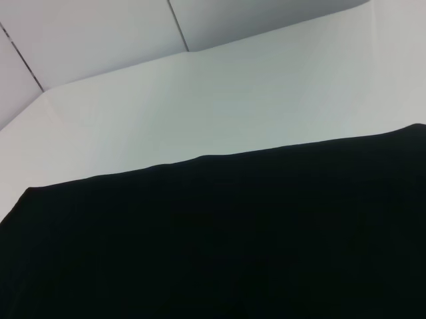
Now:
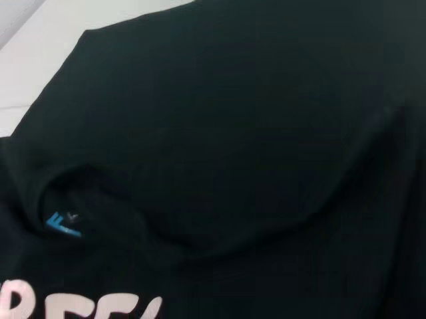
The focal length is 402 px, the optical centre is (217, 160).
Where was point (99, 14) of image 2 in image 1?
[44, 168]
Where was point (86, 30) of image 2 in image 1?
[29, 187]
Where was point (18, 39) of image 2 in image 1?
out of view
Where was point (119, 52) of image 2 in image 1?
[65, 217]
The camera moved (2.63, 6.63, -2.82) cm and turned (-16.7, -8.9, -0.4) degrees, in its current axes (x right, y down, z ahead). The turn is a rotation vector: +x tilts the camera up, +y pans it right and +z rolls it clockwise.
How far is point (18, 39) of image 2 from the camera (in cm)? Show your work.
Match in image 1: out of view, so can't triangulate
Estimated depth ~ 79.4 cm
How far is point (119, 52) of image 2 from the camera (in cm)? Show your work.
Match in image 1: (65, 217)
Lens distortion: small
Without the rotation = (65, 217) rotated by (16.7, 8.9, 0.4) degrees = (133, 98)
Shift in y = 98 - 52 = 46 px
Pixels from centre = 98 - 160 = -62 px
Depth = (focal length * move down - pixels from centre * move ahead) / shift = (402 * 6.63 - (-62) * (-2.82)) / 46 = (2665.26 - 174.84) / 46 = 2490.42 / 46 = 54.1 cm
